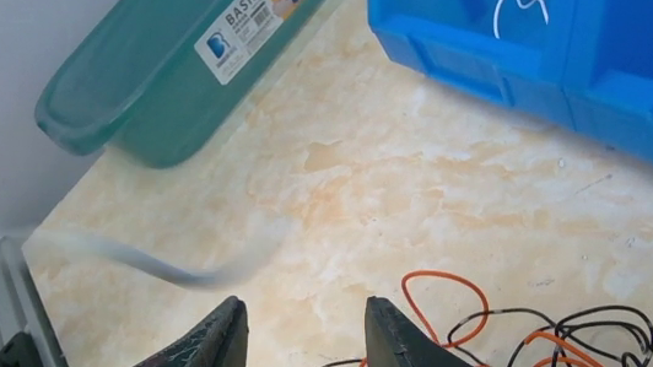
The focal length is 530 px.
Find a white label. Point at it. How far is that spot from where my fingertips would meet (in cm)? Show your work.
Where the fingertips would meet: pixel (308, 306), depth ≈ 14.9 cm
White label: pixel (241, 30), depth ≈ 45.3 cm
Ahead = object depth - fingertip depth = 45.3 - 14.9 = 30.4 cm
Right of the fingertips ≈ -6.6 cm
Down from the fingertips ≈ -19.4 cm
Straight-line distance = √(ahead² + right² + down²) = √(30.4² + (-6.6)² + (-19.4)²) = 36.7 cm
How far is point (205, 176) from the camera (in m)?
0.456
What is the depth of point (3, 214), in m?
0.616
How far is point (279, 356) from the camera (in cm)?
30.2
